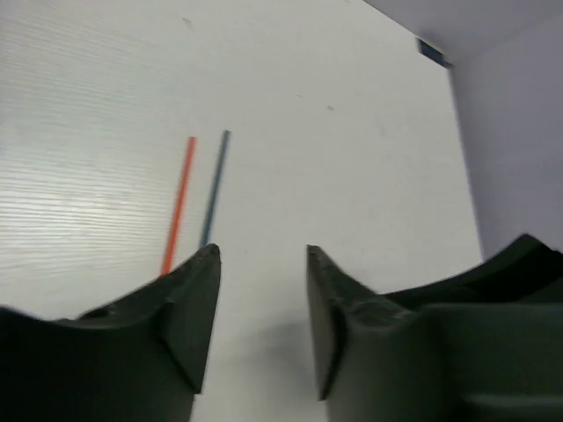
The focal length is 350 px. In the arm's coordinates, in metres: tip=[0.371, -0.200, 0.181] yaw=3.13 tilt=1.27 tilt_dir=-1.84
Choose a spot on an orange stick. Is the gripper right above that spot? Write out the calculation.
Orange stick: at (174, 228)
Where the gripper would land: (135, 282)
Gap right in the image ~ 0.026 m
Gap up in the image ~ 0.048 m
Image right, in the arm's axes = (cos(yaw), sin(yaw)) = (cos(3.13), sin(3.13)) = (-1.000, 0.012)
Image up, in the arm's axes = (-sin(yaw), cos(yaw)) = (-0.012, -1.000)
Move = gap right * image right + gap up * image up = 0.026 * (-1.000, 0.012) + 0.048 * (-0.012, -1.000) = (-0.027, -0.048) m
Goal = tip + move = (0.371, -0.200) + (-0.027, -0.048) = (0.344, -0.248) m
Length of the move = sqrt((-0.027)**2 + (-0.048)**2) = 0.055 m
Lined up (within 0.02 m)? 0.055 >= 0.02, so no
